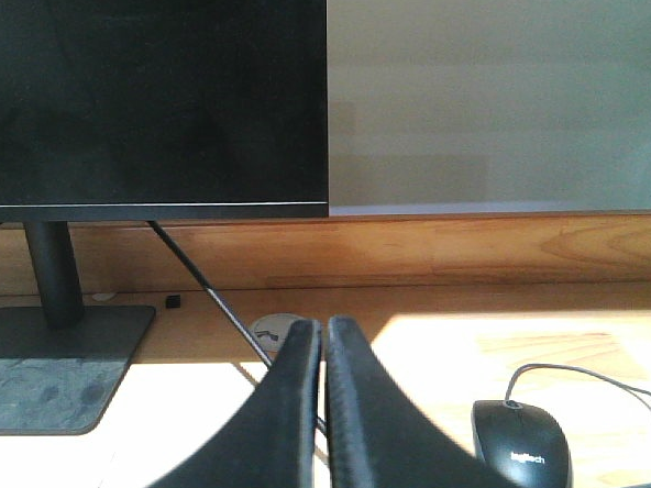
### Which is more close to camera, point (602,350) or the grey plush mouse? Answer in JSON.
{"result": null}

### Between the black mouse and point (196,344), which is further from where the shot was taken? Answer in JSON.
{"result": "point (196,344)"}

